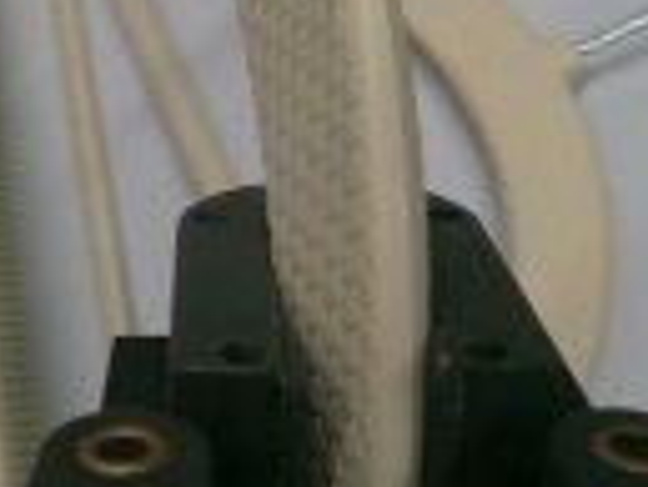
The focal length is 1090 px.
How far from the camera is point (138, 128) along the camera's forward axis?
8.30 inches

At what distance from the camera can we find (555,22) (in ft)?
0.726

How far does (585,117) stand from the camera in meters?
0.209

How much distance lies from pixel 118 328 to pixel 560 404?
0.403ft

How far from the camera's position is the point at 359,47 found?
0.082m

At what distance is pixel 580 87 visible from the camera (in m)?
0.215

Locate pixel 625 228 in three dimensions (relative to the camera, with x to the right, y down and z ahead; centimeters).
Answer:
(5.3, -0.3, 20.1)

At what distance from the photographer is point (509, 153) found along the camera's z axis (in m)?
0.203

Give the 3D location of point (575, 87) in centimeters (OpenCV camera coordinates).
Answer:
(4.7, -3.0, 21.5)

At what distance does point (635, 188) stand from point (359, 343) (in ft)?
0.438

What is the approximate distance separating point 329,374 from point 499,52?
140 mm

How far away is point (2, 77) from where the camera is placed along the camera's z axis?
0.216m

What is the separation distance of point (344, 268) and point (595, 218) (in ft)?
0.404

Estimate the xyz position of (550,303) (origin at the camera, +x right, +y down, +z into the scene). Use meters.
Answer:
(0.037, 0.010, 0.189)

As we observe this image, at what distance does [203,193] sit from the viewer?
7.97 inches

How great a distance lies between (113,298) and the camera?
19.3 cm
